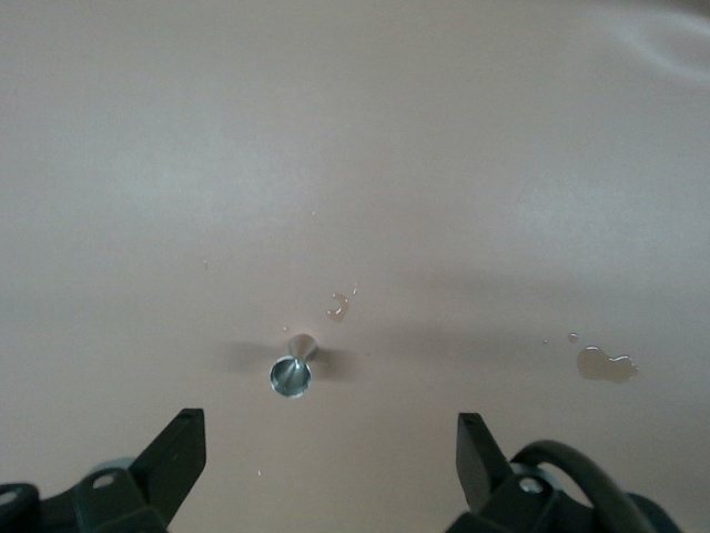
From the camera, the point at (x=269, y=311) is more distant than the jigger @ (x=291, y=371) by 0.091 m.
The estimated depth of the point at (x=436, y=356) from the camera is 0.610 m.
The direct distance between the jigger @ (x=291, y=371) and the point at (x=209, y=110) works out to 0.358 m.
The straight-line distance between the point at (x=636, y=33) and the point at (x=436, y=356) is 0.509 m.
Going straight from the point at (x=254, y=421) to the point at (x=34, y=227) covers 0.404 m.
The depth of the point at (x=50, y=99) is 0.564 m.
